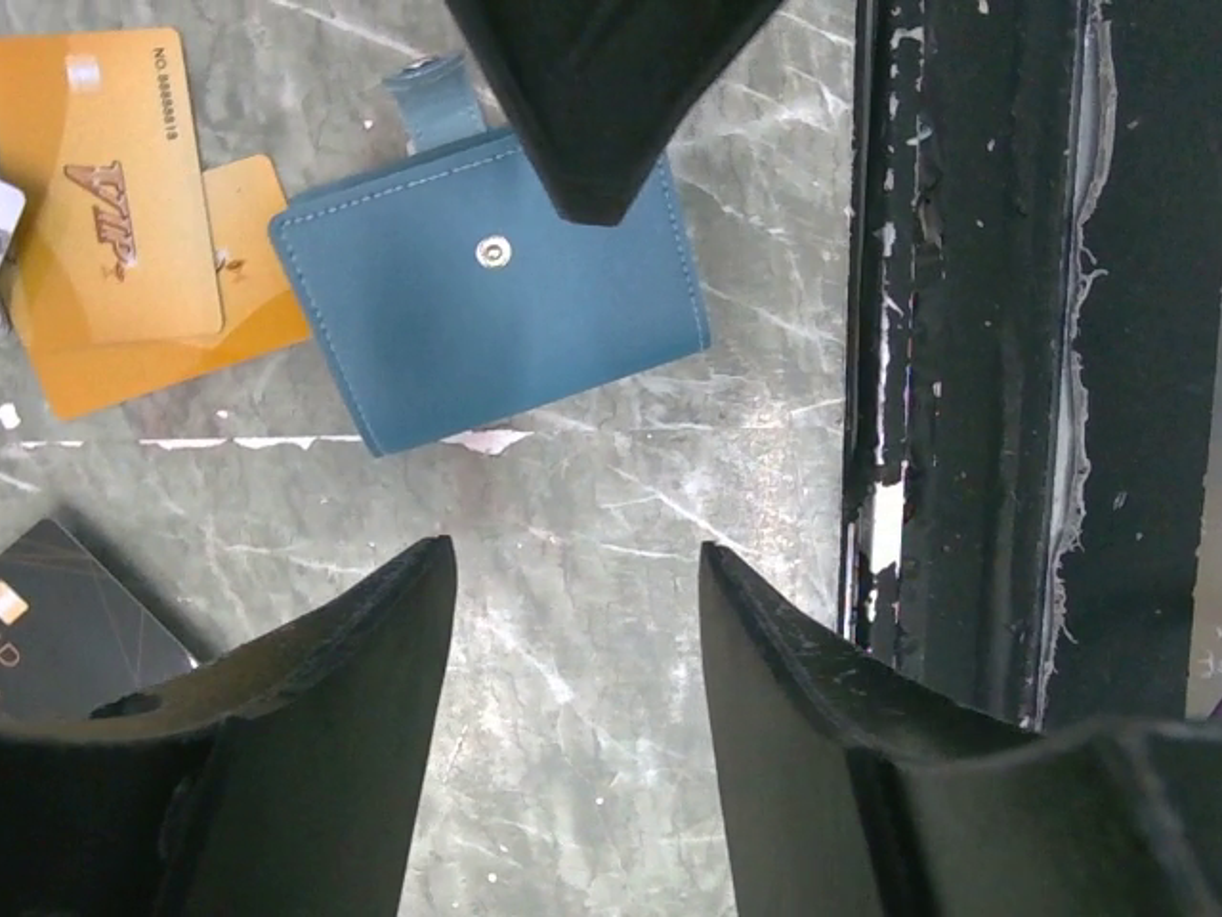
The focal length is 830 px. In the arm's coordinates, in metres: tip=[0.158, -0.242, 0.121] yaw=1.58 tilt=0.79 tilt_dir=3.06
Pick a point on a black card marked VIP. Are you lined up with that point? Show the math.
Black card marked VIP: at (12, 621)
Going straight down, the gripper lands at: (559, 484)
Error right in the picture ≈ -0.159 m
Error up in the picture ≈ -0.039 m
Picture right, in the arm's axes = (cos(yaw), sin(yaw)) = (cos(1.58), sin(1.58)) = (-0.009, 1.000)
Picture up, in the arm's axes = (-sin(yaw), cos(yaw)) = (-1.000, -0.009)
Move = error right * picture right + error up * picture up = -0.159 * (-0.009, 1.000) + (-0.039) * (-1.000, -0.009) = (0.040, -0.159) m
New position = tip + move = (0.158, -0.242) + (0.040, -0.159) = (0.198, -0.401) m
Distance to move = sqrt(0.040^2 + (-0.159)^2) = 0.164 m
Lined up (within 0.02 m)? 0.164 >= 0.02, so no
